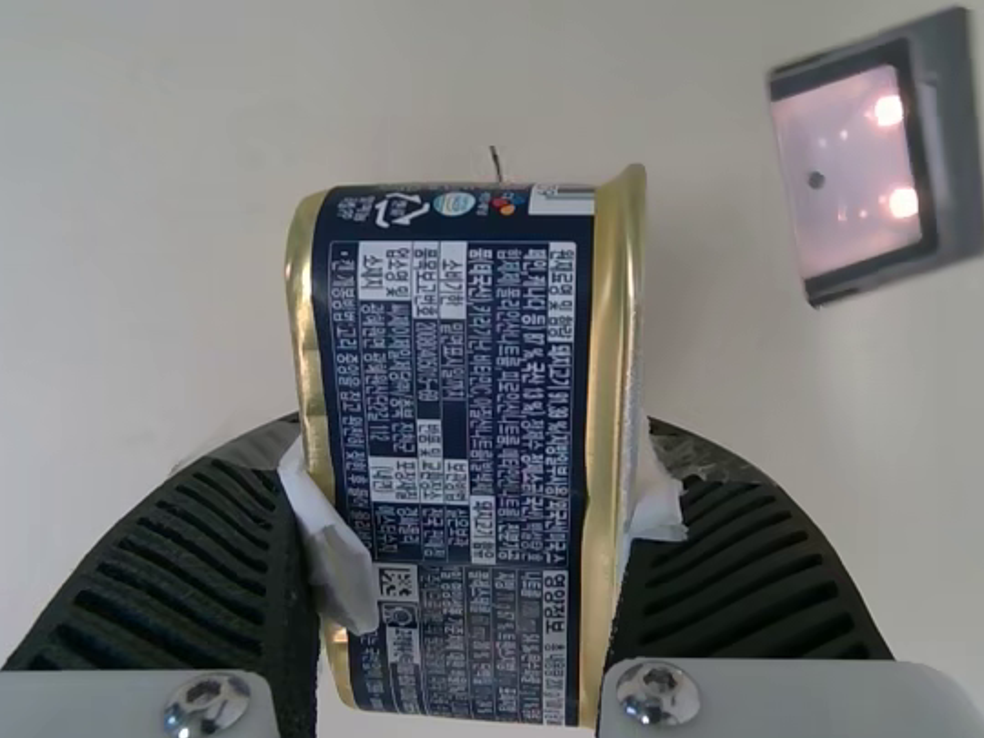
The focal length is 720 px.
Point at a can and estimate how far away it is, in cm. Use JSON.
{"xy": [456, 602], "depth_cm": 10.4}
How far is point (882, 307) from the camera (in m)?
0.193
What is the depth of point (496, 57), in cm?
16.4
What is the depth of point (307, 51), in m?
0.160
